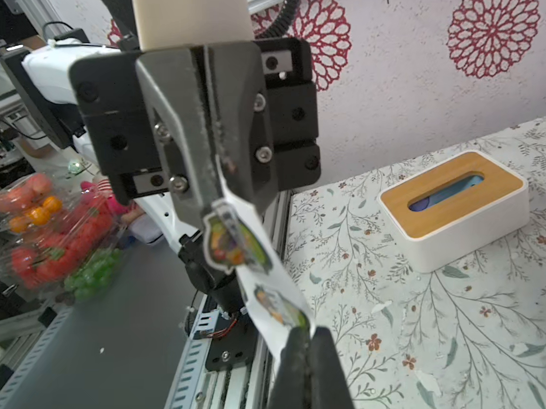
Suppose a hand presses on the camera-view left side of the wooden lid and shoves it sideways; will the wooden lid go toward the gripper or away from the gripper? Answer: Away from the gripper.
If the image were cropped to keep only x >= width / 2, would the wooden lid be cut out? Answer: No.
